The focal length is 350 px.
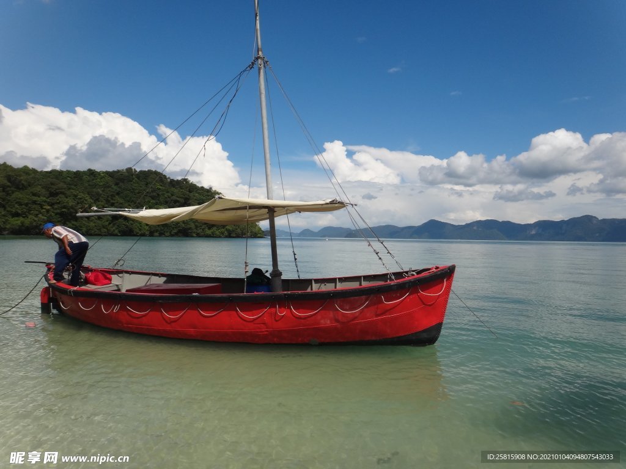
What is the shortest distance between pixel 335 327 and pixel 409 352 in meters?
2.11

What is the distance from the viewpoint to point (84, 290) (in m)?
9.45

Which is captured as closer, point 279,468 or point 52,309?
point 279,468

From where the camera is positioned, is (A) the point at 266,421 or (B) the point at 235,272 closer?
(A) the point at 266,421

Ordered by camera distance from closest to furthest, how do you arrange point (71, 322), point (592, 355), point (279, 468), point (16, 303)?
point (279, 468), point (592, 355), point (71, 322), point (16, 303)

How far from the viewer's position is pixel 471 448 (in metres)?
4.96

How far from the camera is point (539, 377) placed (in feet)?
24.9

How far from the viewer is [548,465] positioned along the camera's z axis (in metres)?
4.62

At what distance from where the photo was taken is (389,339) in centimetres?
821

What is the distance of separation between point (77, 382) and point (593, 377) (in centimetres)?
1075

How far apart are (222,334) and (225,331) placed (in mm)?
133

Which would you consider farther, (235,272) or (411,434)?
(235,272)

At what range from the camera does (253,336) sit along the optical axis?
8.34 m

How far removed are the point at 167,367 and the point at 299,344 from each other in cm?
300

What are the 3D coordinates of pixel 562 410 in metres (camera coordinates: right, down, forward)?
(4.39, 3.10, 6.10)

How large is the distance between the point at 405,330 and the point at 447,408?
226 centimetres

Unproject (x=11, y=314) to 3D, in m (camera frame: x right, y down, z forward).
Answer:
(-10.05, 2.68, 11.59)

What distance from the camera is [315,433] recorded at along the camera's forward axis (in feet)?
17.0

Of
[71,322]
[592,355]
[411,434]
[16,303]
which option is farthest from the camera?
[16,303]

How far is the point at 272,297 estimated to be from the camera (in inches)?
311

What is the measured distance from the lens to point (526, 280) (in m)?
25.1

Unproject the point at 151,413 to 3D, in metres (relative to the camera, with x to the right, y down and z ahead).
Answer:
(-2.62, 2.89, 5.62)

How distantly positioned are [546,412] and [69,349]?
34.1 feet
